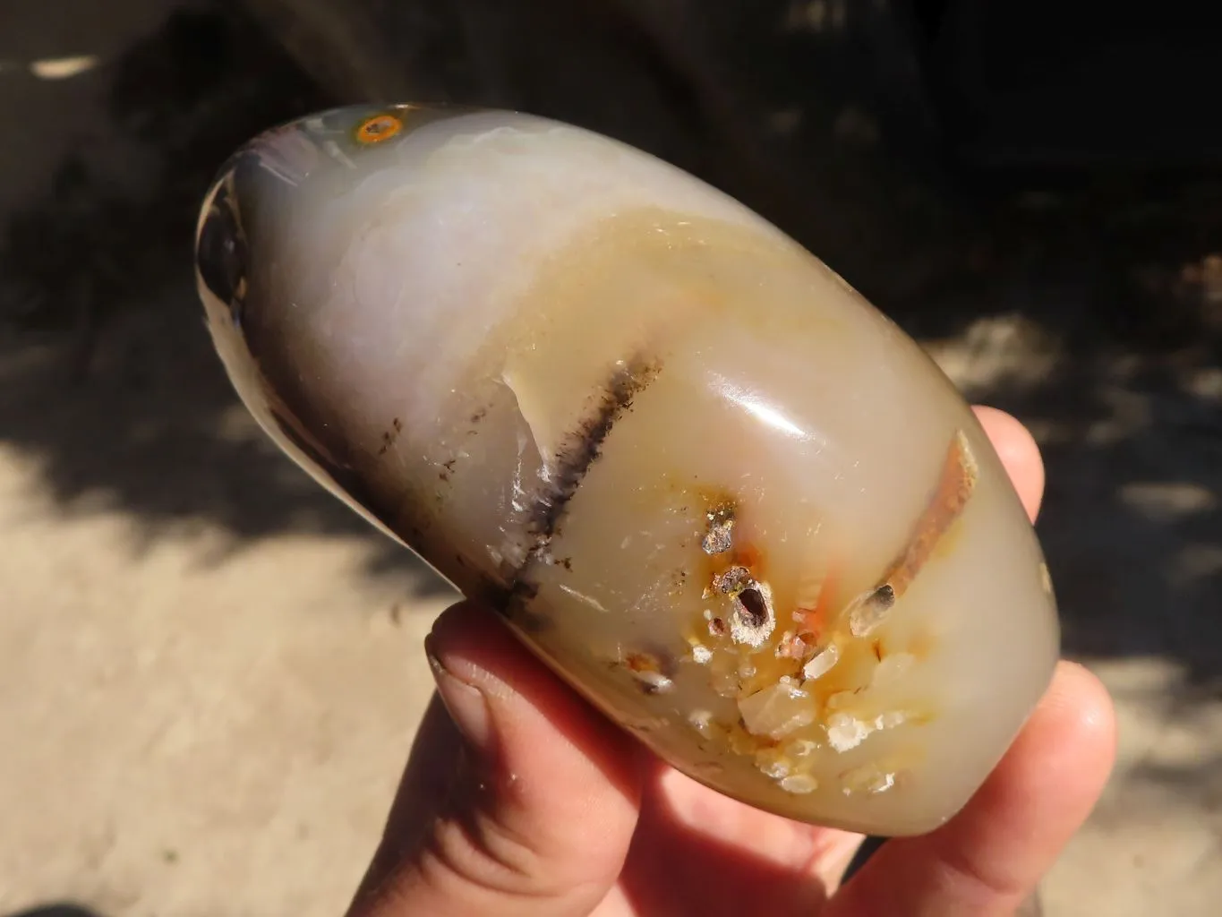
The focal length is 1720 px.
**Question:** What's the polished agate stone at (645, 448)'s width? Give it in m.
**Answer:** 0.05 m

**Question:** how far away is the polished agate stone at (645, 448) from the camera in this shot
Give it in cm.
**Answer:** 18 cm

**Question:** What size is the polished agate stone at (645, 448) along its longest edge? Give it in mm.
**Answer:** 103 mm

